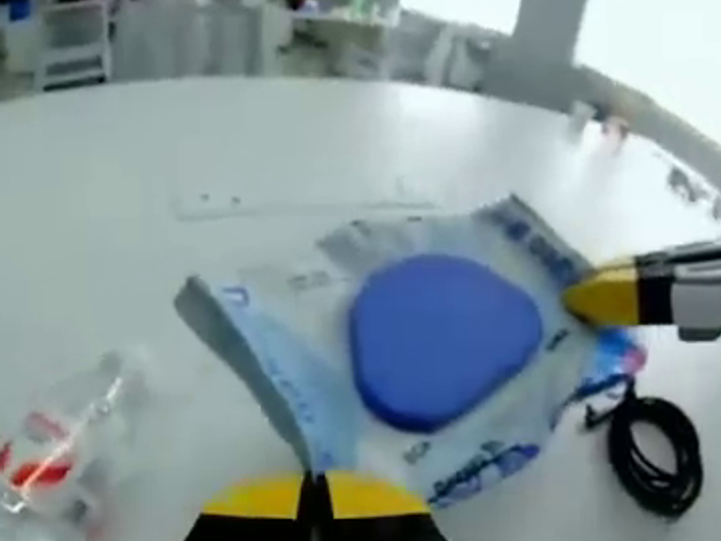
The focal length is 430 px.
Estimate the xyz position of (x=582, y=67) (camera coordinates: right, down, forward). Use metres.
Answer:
(1.447, -1.282, 2.253)

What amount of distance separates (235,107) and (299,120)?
0.398ft

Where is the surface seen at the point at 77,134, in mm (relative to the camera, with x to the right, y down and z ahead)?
(-424, -218, 531)

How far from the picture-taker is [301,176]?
50.7 centimetres

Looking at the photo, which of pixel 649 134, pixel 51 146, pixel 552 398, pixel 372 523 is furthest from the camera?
pixel 649 134

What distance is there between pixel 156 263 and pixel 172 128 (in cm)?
33.9

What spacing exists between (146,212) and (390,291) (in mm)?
315

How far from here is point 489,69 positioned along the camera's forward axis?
9.650 ft

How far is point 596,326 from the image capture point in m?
0.22

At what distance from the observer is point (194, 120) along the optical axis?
2.018 ft

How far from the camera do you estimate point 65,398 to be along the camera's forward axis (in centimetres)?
16.8

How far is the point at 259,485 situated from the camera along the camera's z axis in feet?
0.32

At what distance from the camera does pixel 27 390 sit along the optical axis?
0.21 m

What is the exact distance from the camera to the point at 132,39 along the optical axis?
96.6 cm

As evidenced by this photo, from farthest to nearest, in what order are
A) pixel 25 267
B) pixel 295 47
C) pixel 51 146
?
pixel 295 47
pixel 51 146
pixel 25 267

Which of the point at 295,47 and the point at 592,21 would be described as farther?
the point at 295,47

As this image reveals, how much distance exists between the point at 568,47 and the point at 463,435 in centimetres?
297.7

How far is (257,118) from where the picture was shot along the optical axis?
2.140ft

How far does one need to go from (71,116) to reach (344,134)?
48.0 cm

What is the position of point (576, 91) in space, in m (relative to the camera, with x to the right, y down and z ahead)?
(1.419, -1.143, 2.349)

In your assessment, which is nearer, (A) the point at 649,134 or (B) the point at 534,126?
(B) the point at 534,126

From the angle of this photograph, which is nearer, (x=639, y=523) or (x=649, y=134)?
(x=639, y=523)

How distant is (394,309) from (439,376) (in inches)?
1.33
